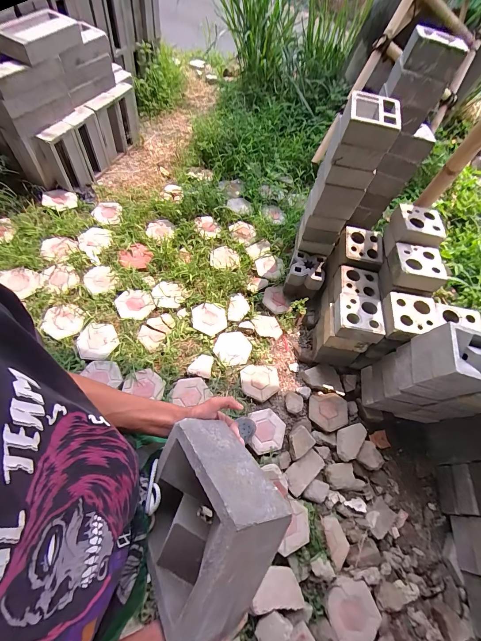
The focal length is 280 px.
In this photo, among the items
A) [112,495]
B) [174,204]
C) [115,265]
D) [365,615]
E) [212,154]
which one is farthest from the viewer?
[212,154]

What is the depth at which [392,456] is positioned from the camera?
1405 mm

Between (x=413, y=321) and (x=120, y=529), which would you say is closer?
(x=120, y=529)

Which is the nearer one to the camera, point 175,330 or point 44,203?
point 175,330

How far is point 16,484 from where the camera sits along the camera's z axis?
7.68 inches

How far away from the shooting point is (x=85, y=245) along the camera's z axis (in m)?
1.68

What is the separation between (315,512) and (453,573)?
2.034 ft

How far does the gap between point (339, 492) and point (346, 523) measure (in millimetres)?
124

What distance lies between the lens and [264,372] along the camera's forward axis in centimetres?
151.6

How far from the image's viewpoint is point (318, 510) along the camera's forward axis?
128.3 cm

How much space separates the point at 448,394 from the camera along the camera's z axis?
1115 mm

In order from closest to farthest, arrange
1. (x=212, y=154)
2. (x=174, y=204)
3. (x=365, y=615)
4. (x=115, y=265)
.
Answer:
(x=365, y=615) → (x=115, y=265) → (x=174, y=204) → (x=212, y=154)

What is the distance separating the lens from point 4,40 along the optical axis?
1217mm

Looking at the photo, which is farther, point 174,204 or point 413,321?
point 174,204

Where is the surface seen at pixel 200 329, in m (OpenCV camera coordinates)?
(-0.224, 0.051, 1.576)

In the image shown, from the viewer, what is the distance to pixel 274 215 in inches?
77.05

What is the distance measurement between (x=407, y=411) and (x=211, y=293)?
1.20m

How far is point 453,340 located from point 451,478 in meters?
0.78

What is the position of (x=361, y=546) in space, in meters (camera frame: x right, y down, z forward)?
(0.536, 0.997, 1.245)

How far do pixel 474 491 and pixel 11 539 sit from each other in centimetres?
163.7

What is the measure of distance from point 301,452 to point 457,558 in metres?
0.77

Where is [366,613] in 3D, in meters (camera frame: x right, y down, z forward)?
(0.501, 1.167, 1.124)

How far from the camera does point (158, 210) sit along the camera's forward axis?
1.84m
